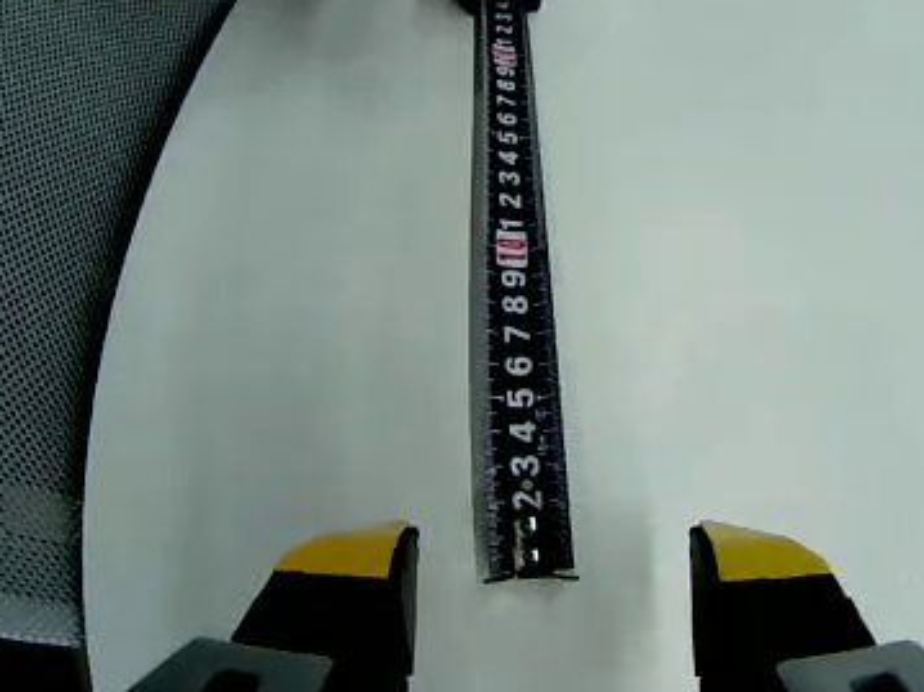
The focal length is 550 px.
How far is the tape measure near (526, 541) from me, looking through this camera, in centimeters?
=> 13.3 cm
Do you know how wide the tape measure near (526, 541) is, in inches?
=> 0.9 in
